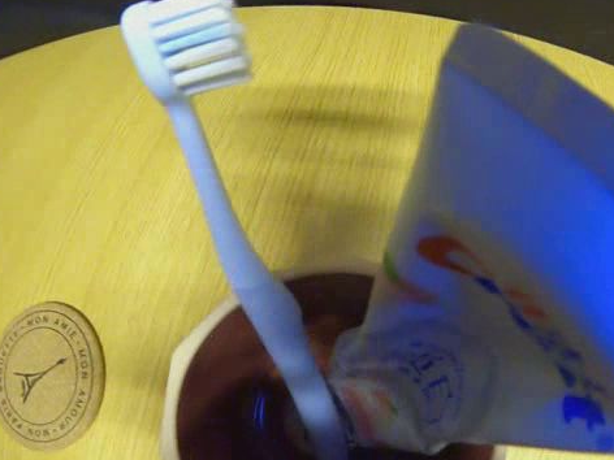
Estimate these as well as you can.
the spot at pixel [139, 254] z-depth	22 cm
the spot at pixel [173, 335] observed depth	20 cm
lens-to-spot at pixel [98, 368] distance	19 cm
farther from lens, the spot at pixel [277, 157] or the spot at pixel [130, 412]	the spot at pixel [277, 157]
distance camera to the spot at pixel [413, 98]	26 cm
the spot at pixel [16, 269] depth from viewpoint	23 cm
